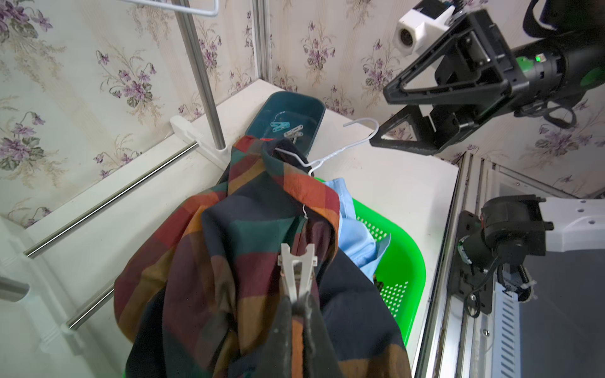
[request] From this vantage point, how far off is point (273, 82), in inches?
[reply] approx. 33 in
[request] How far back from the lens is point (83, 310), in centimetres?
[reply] approx. 32 cm
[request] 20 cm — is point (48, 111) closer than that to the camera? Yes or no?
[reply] no
